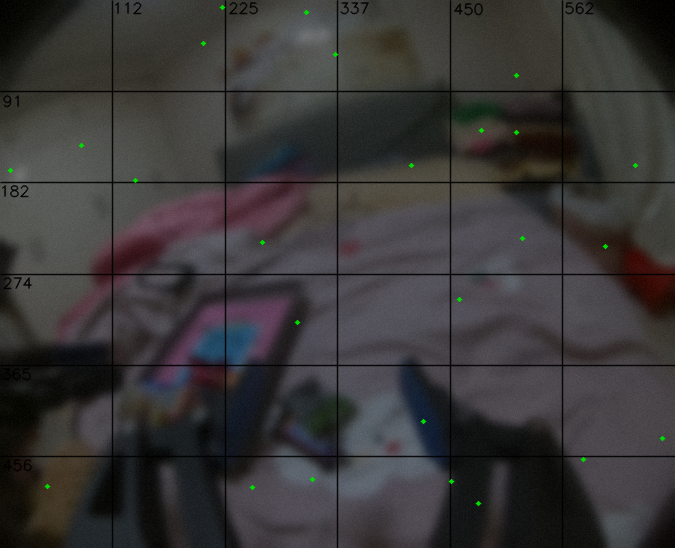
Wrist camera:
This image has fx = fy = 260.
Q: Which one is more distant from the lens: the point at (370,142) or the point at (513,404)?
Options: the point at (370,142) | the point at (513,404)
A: the point at (370,142)
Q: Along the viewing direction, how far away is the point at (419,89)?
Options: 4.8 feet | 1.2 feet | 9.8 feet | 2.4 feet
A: 4.8 feet
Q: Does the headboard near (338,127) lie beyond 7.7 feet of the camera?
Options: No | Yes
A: No
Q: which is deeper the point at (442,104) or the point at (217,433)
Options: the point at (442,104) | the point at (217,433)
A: the point at (442,104)
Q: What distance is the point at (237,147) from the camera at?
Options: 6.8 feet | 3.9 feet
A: 6.8 feet
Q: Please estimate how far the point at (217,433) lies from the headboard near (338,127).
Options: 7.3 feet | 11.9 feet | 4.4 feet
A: 7.3 feet
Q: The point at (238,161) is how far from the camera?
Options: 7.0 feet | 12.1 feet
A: 7.0 feet
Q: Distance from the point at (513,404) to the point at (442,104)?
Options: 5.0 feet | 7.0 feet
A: 7.0 feet
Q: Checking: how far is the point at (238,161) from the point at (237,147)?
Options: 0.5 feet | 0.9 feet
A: 0.5 feet
